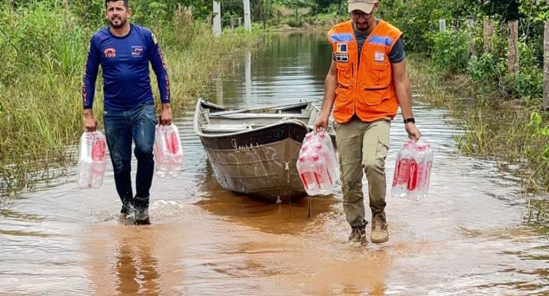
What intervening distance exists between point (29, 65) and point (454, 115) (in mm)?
7088

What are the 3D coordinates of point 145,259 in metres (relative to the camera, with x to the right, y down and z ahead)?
(-1.01, 0.87, 6.29)

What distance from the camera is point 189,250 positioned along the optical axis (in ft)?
21.4

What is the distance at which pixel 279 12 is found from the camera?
67362mm

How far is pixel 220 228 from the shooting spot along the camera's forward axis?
7.31 m

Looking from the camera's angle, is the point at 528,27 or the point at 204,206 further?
the point at 528,27

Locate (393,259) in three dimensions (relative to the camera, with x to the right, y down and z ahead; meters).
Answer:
(0.92, 0.85, 6.13)

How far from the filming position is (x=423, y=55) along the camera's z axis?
2544 centimetres

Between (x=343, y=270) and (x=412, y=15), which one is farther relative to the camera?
(x=412, y=15)

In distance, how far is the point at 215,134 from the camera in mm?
8924

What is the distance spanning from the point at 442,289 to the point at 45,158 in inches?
240

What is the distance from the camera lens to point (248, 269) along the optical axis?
599 centimetres

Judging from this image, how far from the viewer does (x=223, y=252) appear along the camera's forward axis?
6.47m

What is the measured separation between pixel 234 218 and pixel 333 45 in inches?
92.4

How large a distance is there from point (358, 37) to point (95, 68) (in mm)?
2298

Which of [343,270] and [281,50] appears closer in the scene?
[343,270]

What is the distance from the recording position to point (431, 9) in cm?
2489

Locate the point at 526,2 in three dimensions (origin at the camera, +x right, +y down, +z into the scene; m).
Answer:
(4.89, -2.84, 15.39)

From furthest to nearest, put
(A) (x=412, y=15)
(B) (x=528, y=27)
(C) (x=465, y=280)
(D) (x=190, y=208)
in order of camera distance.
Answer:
(A) (x=412, y=15) → (B) (x=528, y=27) → (D) (x=190, y=208) → (C) (x=465, y=280)

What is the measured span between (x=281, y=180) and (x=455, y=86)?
34.1 ft

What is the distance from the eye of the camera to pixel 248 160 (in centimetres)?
794

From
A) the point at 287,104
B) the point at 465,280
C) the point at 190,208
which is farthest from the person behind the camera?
the point at 287,104

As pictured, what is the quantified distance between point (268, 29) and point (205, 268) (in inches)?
2164
